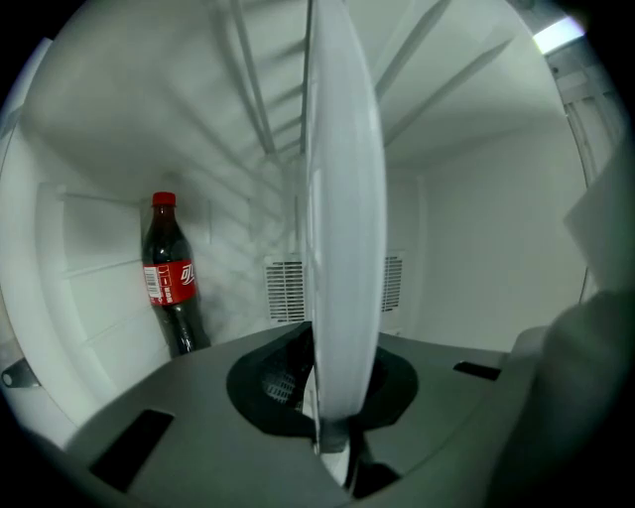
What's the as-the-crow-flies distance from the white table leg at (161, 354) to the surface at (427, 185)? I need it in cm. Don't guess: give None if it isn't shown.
None
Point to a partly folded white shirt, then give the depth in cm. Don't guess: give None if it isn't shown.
None
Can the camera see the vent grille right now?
Yes.
